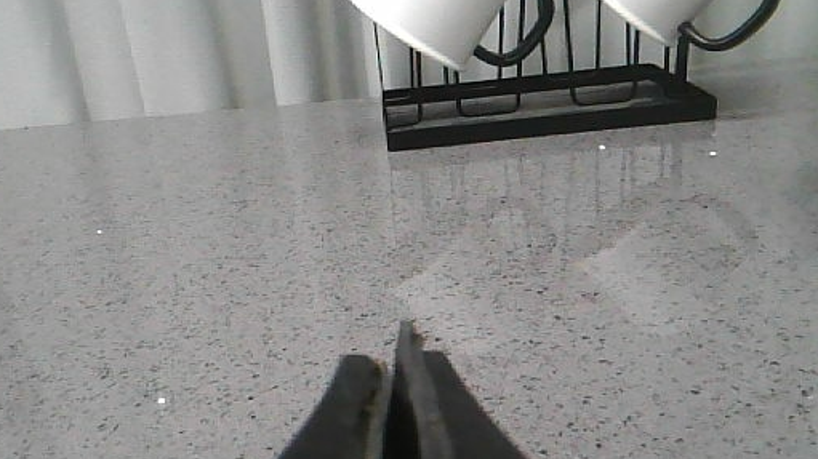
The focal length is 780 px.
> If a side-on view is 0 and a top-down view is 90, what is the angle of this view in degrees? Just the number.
23
